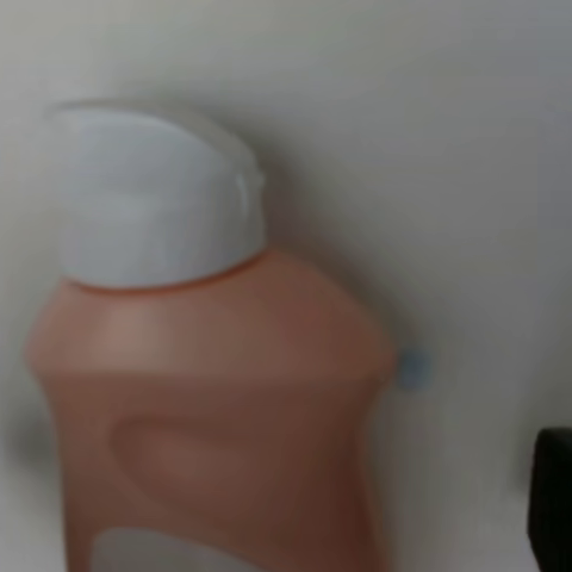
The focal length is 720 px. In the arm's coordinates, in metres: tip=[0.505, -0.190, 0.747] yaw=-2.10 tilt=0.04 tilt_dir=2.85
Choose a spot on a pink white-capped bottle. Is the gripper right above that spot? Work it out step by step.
Pink white-capped bottle: pixel (212, 375)
Where the gripper would land: (260, 476)
Gap right in the image ~ -0.007 m
Gap up in the image ~ 0.022 m
Image right, in the arm's axes = (cos(yaw), sin(yaw)) = (cos(-2.10), sin(-2.10)) = (-0.505, -0.863)
Image up, in the arm's axes = (-sin(yaw), cos(yaw)) = (0.863, -0.505)
Move = gap right * image right + gap up * image up = -0.007 * (-0.505, -0.863) + 0.022 * (0.863, -0.505) = (0.023, -0.005) m
Goal = tip + move = (0.505, -0.190) + (0.023, -0.005) = (0.528, -0.195) m
Length of the move = sqrt(0.023**2 + (-0.005)**2) = 0.024 m
Lined up (within 0.02 m)? 0.024 >= 0.02, so no
